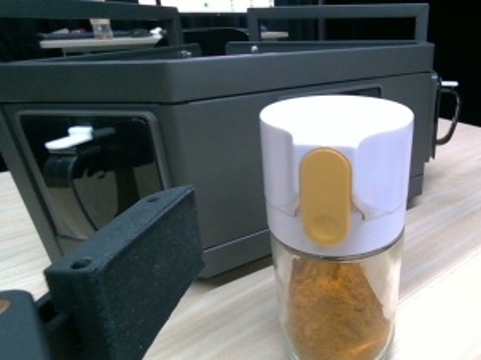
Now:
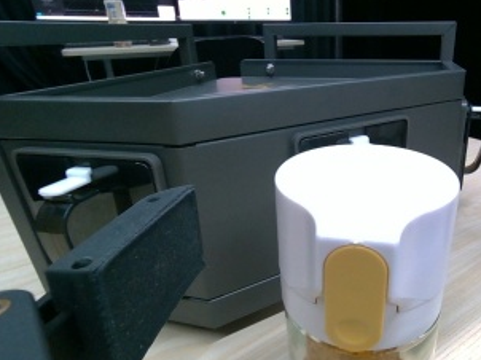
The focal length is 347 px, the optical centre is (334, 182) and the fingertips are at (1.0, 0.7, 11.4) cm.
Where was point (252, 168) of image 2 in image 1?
[241, 126]
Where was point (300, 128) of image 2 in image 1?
[284, 91]
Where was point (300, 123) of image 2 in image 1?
[284, 87]
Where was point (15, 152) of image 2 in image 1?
[18, 114]
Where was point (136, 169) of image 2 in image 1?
[133, 127]
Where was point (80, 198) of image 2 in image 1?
[83, 153]
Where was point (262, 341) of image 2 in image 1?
[252, 289]
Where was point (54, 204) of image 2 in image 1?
[59, 158]
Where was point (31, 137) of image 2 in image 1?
[32, 100]
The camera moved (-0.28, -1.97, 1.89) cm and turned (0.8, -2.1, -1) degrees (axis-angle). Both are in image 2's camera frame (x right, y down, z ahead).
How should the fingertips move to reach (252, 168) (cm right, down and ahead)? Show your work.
Same point in image 1: (241, 126)
Lens distortion: small
With the camera's turn undone = (241, 126) rotated by (-0.8, 2.1, 1) degrees = (256, 130)
Disparity in y = 130 - 168 = -38 px
Pixels from centre = 130 - 182 = -52 px
Depth = (focal length * move down - pixels from centre * move ahead) / disparity = (347 * (-1.97) - (-52) * 1.89) / (-38) = (-683.59 - (-98.28)) / (-38) = -585.31 / (-38) = 15.4 cm
Right of the camera = (x - centre x) * depth / focal length = (252 - 334) * 15.4 / 347 = -3.6 cm
Down from the camera = (y - centre y) * depth / focal length = (168 - 182) * 15.4 / 347 = -0.6 cm
From the fingertips = (right, down, depth) - fingertips = (-3.6, -0.6, 15.4) - (1.0, 0.7, 11.4) = (-4.6, -1.3, 4.0) cm
Would the fingertips close on that exact spot? no
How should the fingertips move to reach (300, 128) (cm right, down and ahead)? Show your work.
Same point in image 1: (284, 91)
Lens distortion: small
With the camera's turn undone = (284, 91) rotated by (-0.8, 2.1, 1) degrees = (299, 96)
Disparity in y = 96 - 128 = -32 px
Pixels from centre = 96 - 182 = -86 px
Depth = (focal length * move down - pixels from centre * move ahead) / disparity = (347 * (-1.97) - (-86) * 1.89) / (-32) = (-683.59 - (-162.54)) / (-32) = -521.05 / (-32) = 16.3 cm
Right of the camera = (x - centre x) * depth / focal length = (300 - 334) * 16.3 / 347 = -1.6 cm
Down from the camera = (y - centre y) * depth / focal length = (128 - 182) * 16.3 / 347 = -2.5 cm
From the fingertips = (right, down, depth) - fingertips = (-1.6, -2.5, 16.3) - (1.0, 0.7, 11.4) = (-2.6, -3.2, 4.9) cm
Would the fingertips close on that exact spot? no
